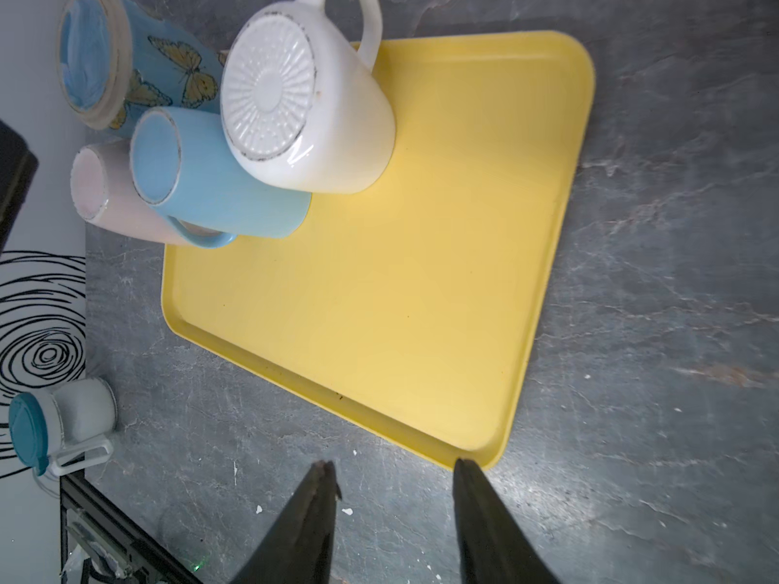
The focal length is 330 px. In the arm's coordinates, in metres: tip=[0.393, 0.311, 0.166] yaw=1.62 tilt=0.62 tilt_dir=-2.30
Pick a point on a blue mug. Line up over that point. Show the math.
Blue mug: pixel (191, 179)
Where the gripper would land: (487, 359)
Error right in the image ≈ -0.167 m
Error up in the image ≈ 0.111 m
Image right, in the arm's axes = (cos(yaw), sin(yaw)) = (cos(1.62), sin(1.62)) = (-0.049, 0.999)
Image up, in the arm's axes = (-sin(yaw), cos(yaw)) = (-0.999, -0.049)
Move = error right * image right + error up * image up = -0.167 * (-0.049, 0.999) + 0.111 * (-0.999, -0.049) = (-0.103, -0.172) m
Target = tip + move = (0.393, 0.311) + (-0.103, -0.172) = (0.290, 0.139) m
Length of the move = sqrt((-0.103)^2 + (-0.172)^2) = 0.200 m
Lined up to begin with (within 0.02 m)? 0.200 >= 0.02, so no
